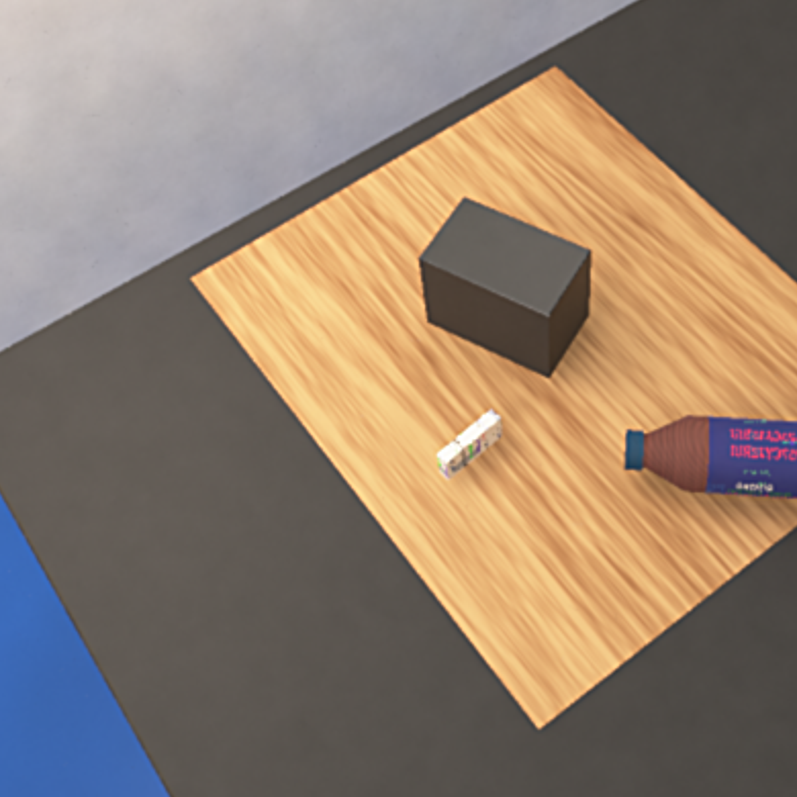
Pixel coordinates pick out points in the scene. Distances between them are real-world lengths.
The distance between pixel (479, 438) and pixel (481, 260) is 0.135 metres.
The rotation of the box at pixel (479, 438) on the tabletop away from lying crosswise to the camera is 40 deg.
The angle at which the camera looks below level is 59 deg.
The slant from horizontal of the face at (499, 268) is 0 deg.
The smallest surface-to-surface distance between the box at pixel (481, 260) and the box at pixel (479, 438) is 0.059 metres.
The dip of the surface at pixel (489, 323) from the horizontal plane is 90 deg.
